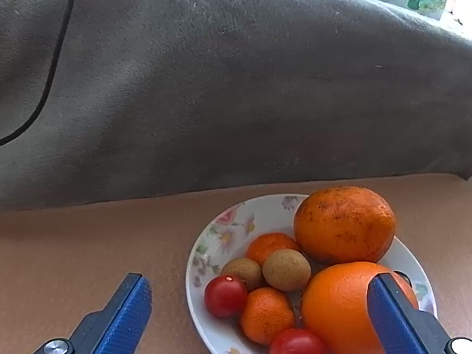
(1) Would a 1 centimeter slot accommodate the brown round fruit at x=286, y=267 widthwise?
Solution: no
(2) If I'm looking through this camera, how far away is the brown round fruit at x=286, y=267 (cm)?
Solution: 20.4
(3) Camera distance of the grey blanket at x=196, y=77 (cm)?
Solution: 20.8
